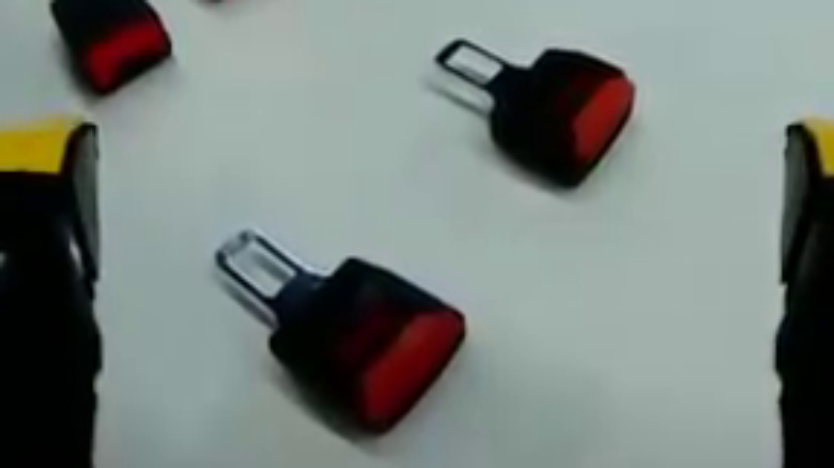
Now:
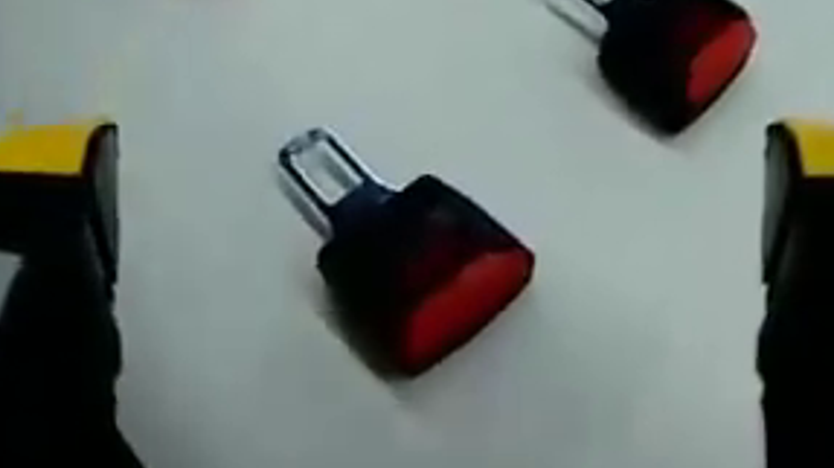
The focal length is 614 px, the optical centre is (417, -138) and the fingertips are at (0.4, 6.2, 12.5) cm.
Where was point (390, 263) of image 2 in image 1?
[333, 338]
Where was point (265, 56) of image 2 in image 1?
[186, 170]
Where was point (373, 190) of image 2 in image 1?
[306, 279]
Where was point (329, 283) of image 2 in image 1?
[284, 364]
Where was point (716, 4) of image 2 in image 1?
[591, 66]
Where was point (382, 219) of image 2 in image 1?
[319, 302]
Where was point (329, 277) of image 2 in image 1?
[283, 359]
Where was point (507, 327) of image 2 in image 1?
[453, 380]
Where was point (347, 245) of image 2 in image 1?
[292, 330]
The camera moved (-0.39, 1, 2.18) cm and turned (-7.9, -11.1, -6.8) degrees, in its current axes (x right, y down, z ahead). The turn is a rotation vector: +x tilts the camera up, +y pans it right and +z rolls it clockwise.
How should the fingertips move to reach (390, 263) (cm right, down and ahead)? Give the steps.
Match in image 1: (333, 338)
Lens distortion: too large to triangulate
Estimated depth ≈ 13.9 cm
Right of the camera ≈ -0.7 cm
Down from the camera ≈ 10.7 cm
Offset = (right, down, depth) - fingertips = (-0.7, 10.7, 13.9) - (0.4, 6.2, 12.5) = (-1.1, 4.5, 1.4) cm
Would the fingertips close on that exact spot? no
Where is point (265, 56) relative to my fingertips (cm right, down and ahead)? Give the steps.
Match in image 1: (186, 170)
Lens distortion: too large to triangulate
Estimated depth ≈ 23.3 cm
Right of the camera ≈ -6.1 cm
Down from the camera ≈ 7.8 cm
Offset = (right, down, depth) - fingertips = (-6.1, 7.8, 23.3) - (0.4, 6.2, 12.5) = (-6.5, 1.6, 10.8) cm
Would the fingertips close on that exact spot? no
